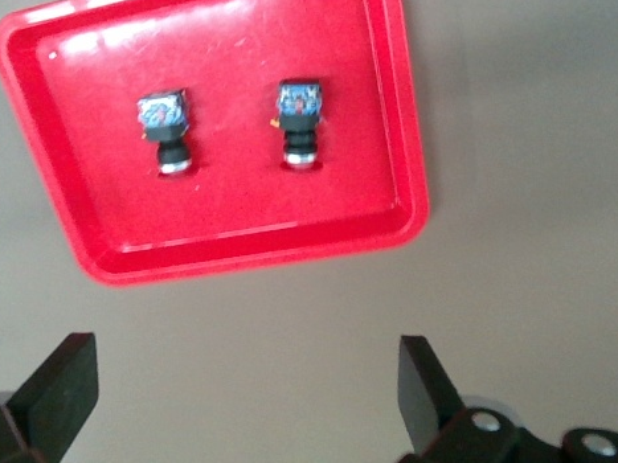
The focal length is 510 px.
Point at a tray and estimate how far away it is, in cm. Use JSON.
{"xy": [230, 27], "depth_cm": 42.6}
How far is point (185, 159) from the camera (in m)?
0.447
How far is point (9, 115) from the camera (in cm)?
47.3
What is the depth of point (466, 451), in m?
0.095
